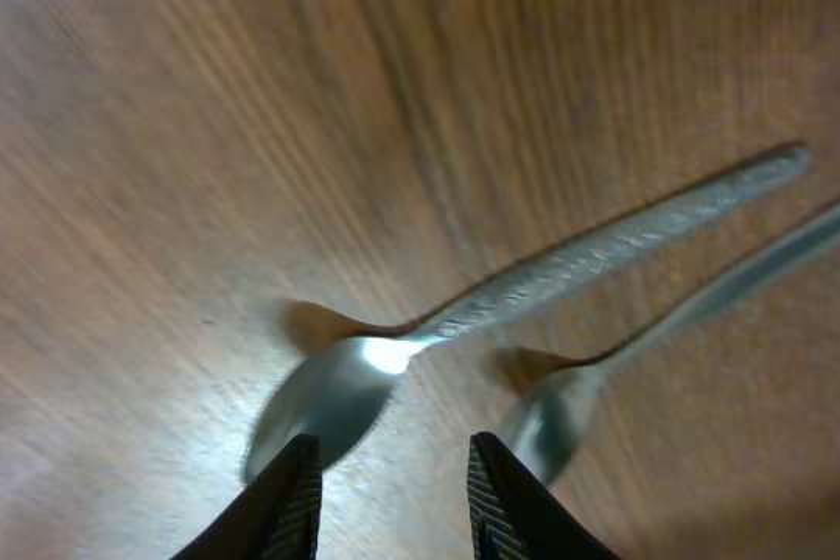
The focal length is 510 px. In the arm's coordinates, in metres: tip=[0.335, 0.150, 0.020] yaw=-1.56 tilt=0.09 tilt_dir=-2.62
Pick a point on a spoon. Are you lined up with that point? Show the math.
Spoon: pixel (325, 405)
Where the gripper would land: (388, 361)
Gap right in the image ≈ -0.015 m
Gap up in the image ≈ -0.010 m
Image right, in the arm's axes = (cos(yaw), sin(yaw)) = (cos(-1.56), sin(-1.56)) = (0.011, -1.000)
Image up, in the arm's axes = (-sin(yaw), cos(yaw)) = (1.000, 0.011)
Move = gap right * image right + gap up * image up = -0.015 * (0.011, -1.000) + (-0.010) * (1.000, 0.011) = (-0.010, 0.015) m
Target = tip + move = (0.335, 0.150) + (-0.010, 0.015) = (0.325, 0.165) m
Distance to move = sqrt((-0.010)^2 + 0.015^2) = 0.018 m
Lined up (within 0.02 m)? 0.018 < 0.02, so yes
